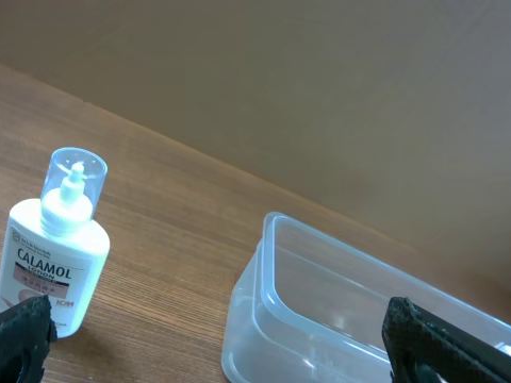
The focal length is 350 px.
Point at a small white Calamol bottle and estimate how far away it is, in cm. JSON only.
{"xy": [56, 243], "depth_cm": 19.4}
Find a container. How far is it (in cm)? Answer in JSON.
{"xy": [315, 288], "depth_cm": 36.6}
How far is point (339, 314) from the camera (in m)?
0.38
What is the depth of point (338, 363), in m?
0.24
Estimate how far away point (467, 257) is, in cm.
72.8
